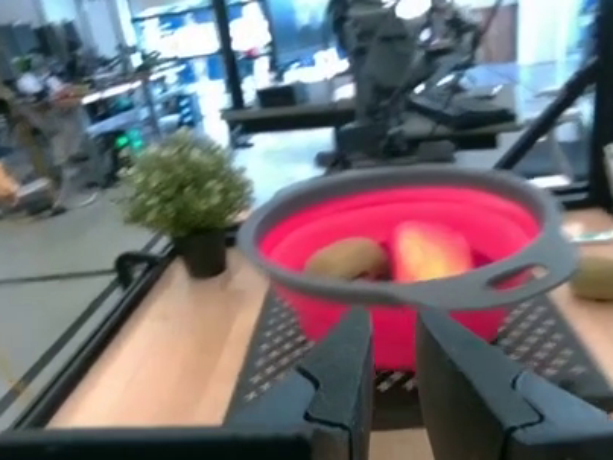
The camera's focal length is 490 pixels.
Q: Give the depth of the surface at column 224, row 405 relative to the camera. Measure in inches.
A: 20.1 in
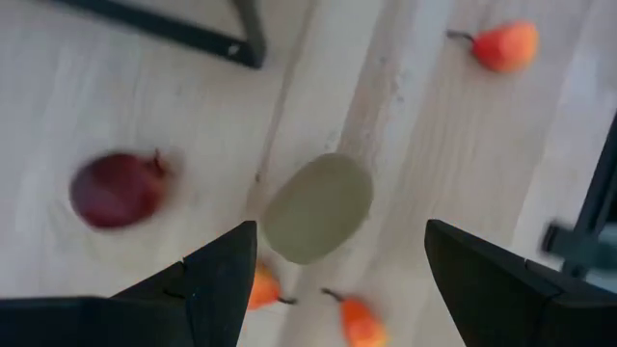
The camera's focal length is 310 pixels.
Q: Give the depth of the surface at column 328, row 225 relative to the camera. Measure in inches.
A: 8.4 in
